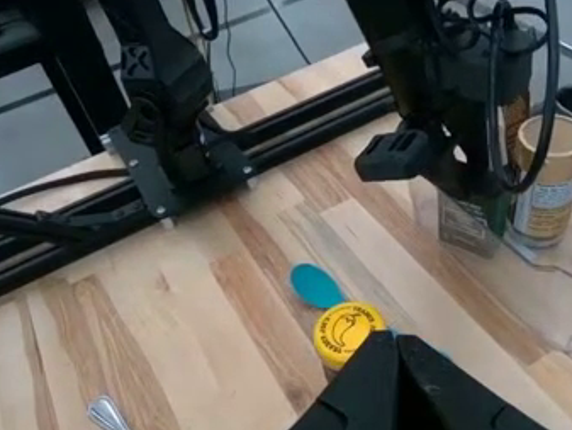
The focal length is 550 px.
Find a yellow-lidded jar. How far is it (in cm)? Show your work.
Position in the image: (350, 320)
Endpoints: (319, 355), (370, 305)
Size in pixels = √((370 − 319)² + (355 − 305)²) = 71 px
Real size ≈ 4.8 cm
Depth = focal length × real size / size in pixels = 550 × 4.8 / 71 = 37.2 cm
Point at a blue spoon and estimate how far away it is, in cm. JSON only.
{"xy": [316, 288], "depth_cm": 52.6}
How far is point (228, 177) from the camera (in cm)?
62.7
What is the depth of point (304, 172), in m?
0.658
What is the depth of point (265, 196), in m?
0.638
